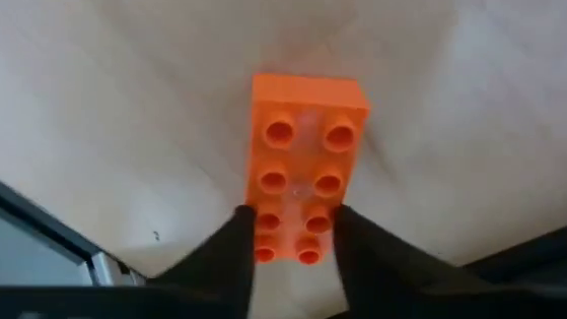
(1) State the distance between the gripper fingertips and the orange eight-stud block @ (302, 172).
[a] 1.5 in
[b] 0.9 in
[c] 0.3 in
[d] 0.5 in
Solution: b
